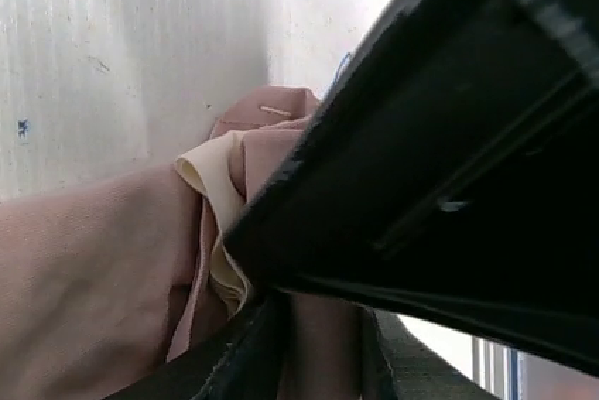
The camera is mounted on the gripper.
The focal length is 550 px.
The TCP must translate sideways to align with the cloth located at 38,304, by 5.0 centimeters to the left.
